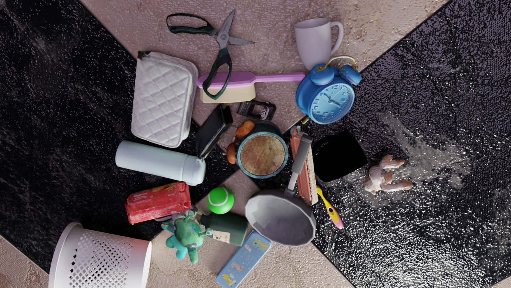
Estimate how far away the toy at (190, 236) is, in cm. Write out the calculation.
Edge pixels: (162, 222), (197, 261)
Physical size ≈ 13.1 cm
Apparent size = √((197 − 162)² + (261 − 222)²) = 52 px
Focal length ≈ 370 px
Distance from the camera = focal length × physical size / apparent size = 370 × 13.1 / 52 = 93.2 cm
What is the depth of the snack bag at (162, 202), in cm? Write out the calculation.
Edge pixels: (126, 210), (189, 194)
Physical size ≈ 16.2 cm
Apparent size = √((189 − 126)² + (210 − 194)²) = 65 px
Distance from the camera = focal length × physical size / apparent size = 370 × 16.2 / 65 = 92.2 cm
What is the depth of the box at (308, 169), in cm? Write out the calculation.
Edge pixels: (296, 126), (311, 205)
Physical size ≈ 18.2 cm
Apparent size = √((311 − 296)² + (205 − 126)²) = 80 px
Distance from the camera = focal length × physical size / apparent size = 370 × 18.2 / 80 = 84.2 cm
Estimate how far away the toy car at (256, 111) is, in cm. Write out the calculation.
Edge pixels: (237, 106), (274, 112)
Physical size ≈ 8.3 cm
Apparent size = √((274 − 237)² + (112 − 106)²) = 37 px
Distance from the camera = focal length × physical size / apparent size = 370 × 8.3 / 37 = 83.0 cm
